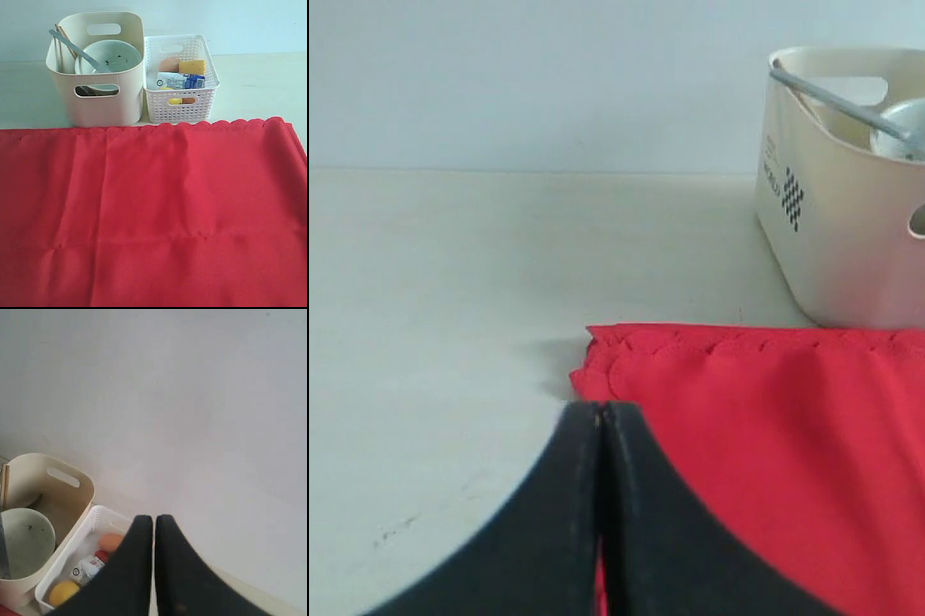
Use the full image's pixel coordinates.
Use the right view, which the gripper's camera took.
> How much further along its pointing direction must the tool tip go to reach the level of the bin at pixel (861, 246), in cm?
Roughly 29.0 centimetres
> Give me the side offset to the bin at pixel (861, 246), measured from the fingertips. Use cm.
Right by 16.6 centimetres
